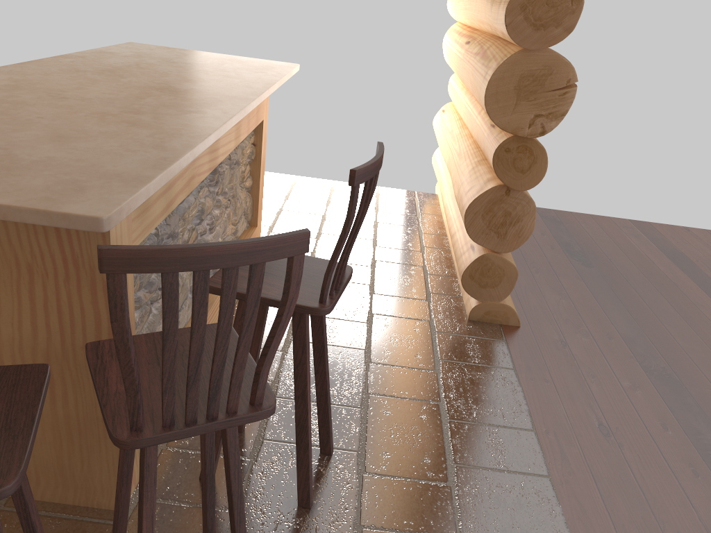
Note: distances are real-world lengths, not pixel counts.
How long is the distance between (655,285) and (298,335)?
11.8 feet

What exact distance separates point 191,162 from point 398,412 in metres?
1.46

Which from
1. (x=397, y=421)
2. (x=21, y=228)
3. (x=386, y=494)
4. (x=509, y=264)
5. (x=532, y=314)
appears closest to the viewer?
(x=21, y=228)

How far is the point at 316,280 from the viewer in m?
2.12

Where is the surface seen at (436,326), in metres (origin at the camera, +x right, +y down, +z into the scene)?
(0.49, 0.36, 3.70)

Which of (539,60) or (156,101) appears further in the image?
(539,60)

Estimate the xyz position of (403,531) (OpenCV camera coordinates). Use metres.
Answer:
(0.17, 0.97, 2.26)

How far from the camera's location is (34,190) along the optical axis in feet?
4.78

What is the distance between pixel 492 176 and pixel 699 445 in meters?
1.76

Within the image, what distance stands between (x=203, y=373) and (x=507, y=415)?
1861 millimetres

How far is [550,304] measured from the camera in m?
4.17

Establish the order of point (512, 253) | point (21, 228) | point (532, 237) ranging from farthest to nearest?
1. point (532, 237)
2. point (512, 253)
3. point (21, 228)

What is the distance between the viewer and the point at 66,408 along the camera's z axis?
201 centimetres

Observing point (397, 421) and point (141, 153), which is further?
point (397, 421)

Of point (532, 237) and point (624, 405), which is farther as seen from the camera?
point (532, 237)

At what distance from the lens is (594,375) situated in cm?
340

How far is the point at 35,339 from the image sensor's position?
1.91 meters

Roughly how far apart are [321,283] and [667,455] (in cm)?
191

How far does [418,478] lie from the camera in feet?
8.24

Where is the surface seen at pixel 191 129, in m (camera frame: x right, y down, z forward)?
(-0.58, -0.49, 2.19)

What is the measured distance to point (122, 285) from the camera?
1108mm

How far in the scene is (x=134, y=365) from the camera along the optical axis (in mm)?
1224

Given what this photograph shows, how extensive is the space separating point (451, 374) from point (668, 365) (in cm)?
138
